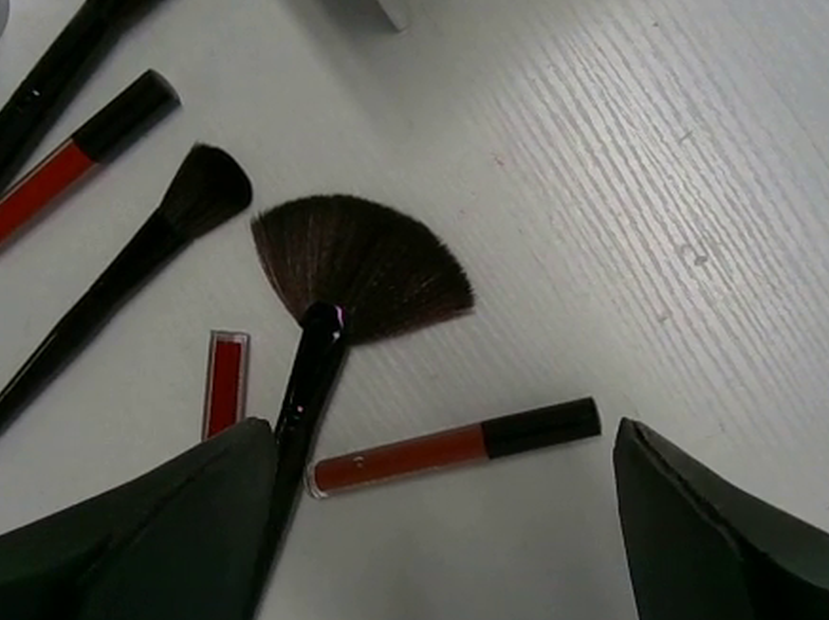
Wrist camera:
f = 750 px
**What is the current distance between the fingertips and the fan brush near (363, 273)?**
About 11.9 cm

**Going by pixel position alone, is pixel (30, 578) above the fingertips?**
No

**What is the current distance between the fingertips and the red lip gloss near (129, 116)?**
About 19.4 cm

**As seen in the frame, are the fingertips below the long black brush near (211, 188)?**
Yes

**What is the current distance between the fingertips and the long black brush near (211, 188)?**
About 16.2 cm

